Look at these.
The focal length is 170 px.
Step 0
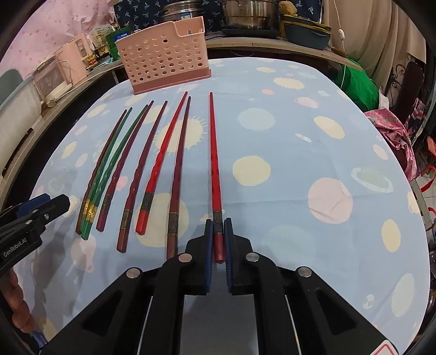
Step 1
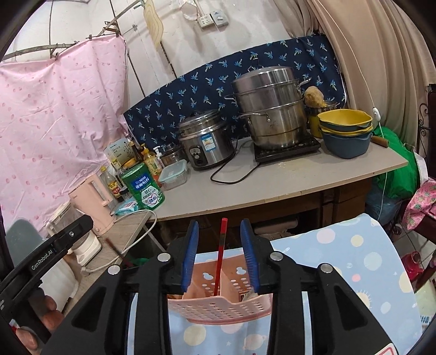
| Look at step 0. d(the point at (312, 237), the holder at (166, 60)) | 37.1 centimeters |
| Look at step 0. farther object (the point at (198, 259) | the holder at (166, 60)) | the holder at (166, 60) |
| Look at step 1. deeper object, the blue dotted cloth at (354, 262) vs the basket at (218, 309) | the blue dotted cloth |
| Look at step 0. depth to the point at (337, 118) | 19.4 centimeters |
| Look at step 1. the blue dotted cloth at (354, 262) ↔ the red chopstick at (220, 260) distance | 28.7 centimeters |
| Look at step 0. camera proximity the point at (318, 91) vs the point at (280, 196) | the point at (280, 196) |
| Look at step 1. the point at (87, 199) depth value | 54.7 centimeters |
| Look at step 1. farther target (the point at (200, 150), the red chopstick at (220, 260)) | the point at (200, 150) |
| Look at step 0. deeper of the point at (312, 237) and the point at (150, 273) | the point at (312, 237) |
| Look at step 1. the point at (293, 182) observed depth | 51.4 centimeters |
